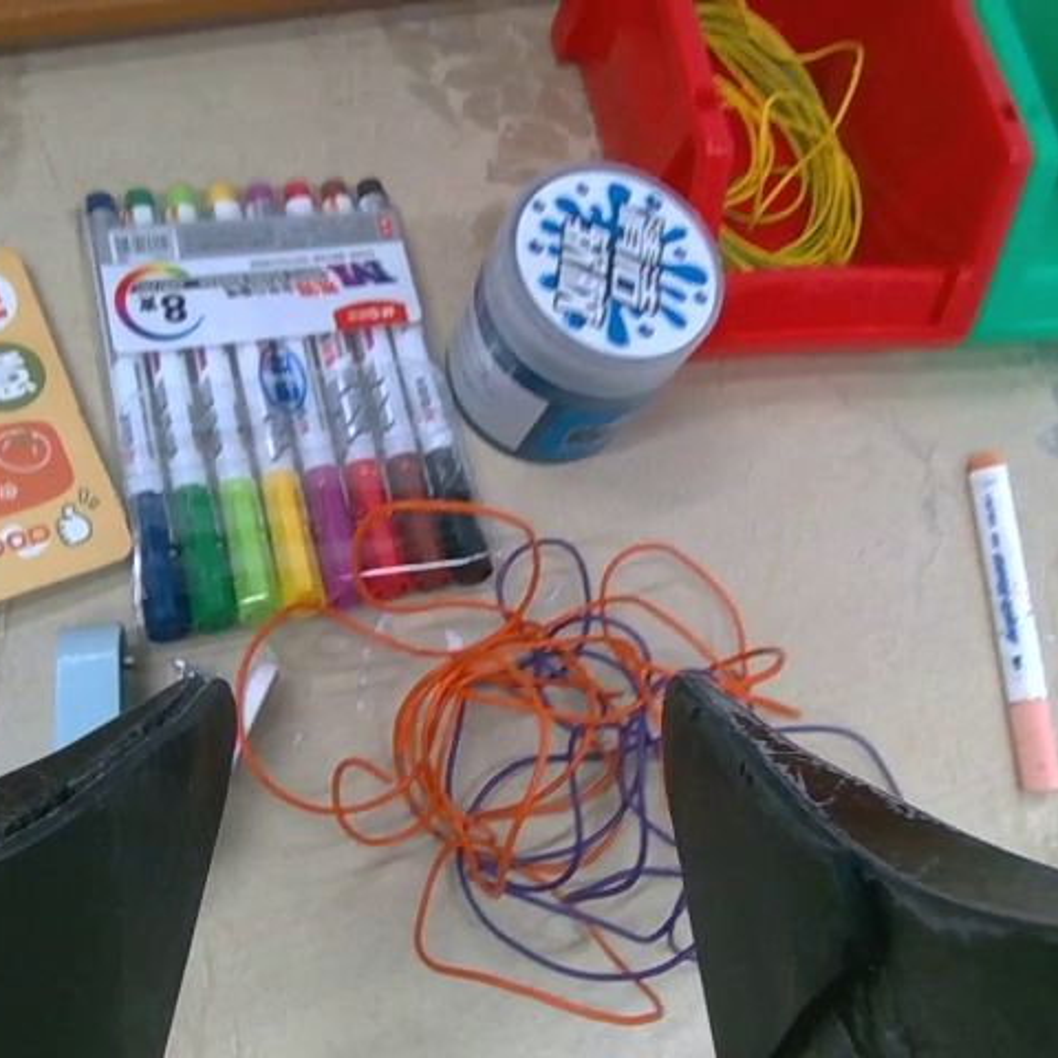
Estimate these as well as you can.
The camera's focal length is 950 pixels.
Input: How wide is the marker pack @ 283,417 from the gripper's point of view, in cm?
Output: 9.5 cm
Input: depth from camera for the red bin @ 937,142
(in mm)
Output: 328 mm
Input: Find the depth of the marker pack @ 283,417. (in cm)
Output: 27.9 cm
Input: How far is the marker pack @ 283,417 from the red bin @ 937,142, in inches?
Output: 9.6 in
